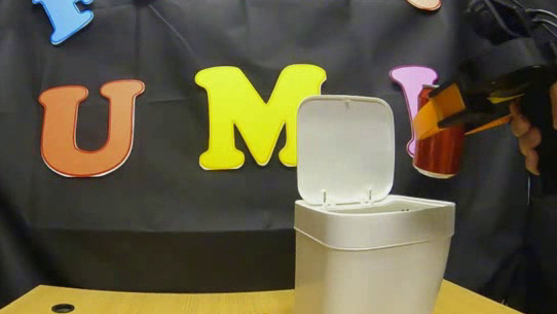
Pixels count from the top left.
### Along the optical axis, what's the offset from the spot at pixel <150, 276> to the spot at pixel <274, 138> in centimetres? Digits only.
13.3

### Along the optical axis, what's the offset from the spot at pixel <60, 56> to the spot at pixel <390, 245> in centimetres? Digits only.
-38.6

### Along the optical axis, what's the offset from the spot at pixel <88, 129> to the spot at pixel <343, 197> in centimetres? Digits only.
-18.1

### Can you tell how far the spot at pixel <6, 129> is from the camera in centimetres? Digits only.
64.2

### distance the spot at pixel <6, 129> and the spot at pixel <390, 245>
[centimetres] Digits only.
90.4

